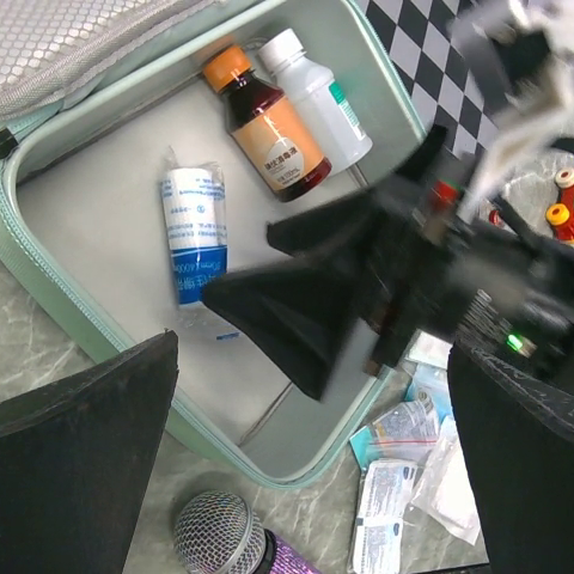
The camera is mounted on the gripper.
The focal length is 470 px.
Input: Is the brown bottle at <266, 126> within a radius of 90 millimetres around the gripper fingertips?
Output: No
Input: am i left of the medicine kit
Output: No
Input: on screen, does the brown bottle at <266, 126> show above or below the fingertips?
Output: Above
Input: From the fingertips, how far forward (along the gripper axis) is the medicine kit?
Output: 100 millimetres
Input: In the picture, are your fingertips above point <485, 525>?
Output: Yes
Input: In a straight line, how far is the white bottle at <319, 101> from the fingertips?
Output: 228 millimetres
